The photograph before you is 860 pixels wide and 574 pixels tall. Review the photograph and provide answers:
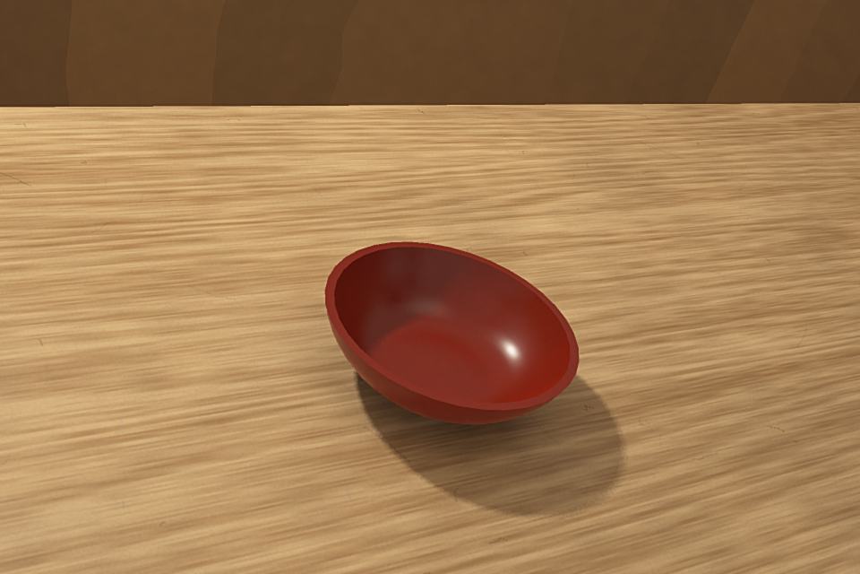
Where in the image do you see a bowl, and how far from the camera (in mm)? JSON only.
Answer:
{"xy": [449, 333], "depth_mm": 403}

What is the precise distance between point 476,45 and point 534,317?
398 millimetres

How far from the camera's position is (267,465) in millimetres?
333

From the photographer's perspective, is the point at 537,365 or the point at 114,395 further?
the point at 537,365

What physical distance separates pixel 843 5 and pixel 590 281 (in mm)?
573

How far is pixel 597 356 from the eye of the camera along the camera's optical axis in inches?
16.70

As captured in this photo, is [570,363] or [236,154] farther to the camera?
[236,154]

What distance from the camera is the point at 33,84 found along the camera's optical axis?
0.625 meters

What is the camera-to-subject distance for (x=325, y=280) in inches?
16.32

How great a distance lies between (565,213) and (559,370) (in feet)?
0.465

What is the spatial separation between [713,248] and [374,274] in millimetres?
188

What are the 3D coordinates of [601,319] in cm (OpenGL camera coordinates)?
(6.5, -1.2, -44.5)

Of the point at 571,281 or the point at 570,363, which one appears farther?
the point at 571,281

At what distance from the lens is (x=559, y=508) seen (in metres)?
0.353

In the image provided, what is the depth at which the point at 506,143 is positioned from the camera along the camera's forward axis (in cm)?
54.3

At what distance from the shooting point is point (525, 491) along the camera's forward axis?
1.165 ft

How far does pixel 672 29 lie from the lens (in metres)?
0.845

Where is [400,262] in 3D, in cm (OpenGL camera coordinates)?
(-1.0, 0.8, -40.3)
